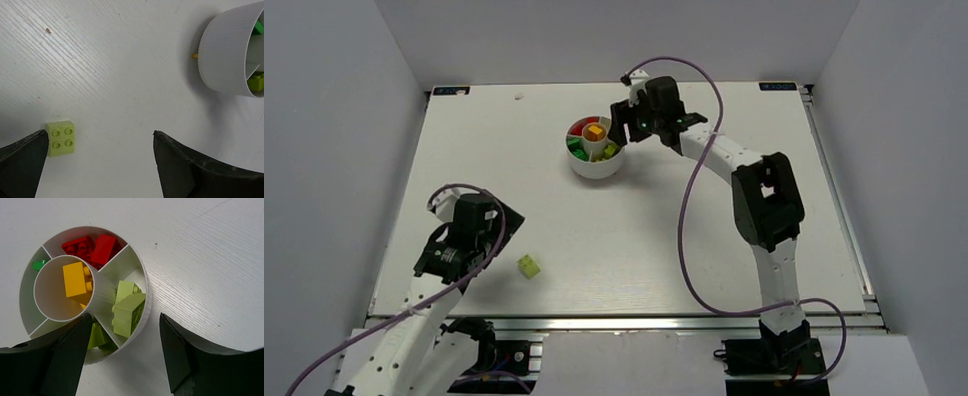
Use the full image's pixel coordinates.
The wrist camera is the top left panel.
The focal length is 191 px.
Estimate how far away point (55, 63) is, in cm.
23.4
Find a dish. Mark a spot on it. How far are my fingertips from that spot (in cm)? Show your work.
Where the fingertips would meet: at (99, 135), depth ≈ 14.9 cm
Dish: at (229, 53), depth ≈ 28.2 cm
Forward = object depth − fingertip depth = 28.2 − 14.9 = 13.3 cm
Right of the fingertips ≈ 18.9 cm
Down from the fingertips ≈ -10.7 cm
Straight-line distance = √(forward² + right² + down²) = √(13.3² + 18.9² + (-10.7)²) = 25.5 cm
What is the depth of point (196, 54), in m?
0.343
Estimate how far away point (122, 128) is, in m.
0.308
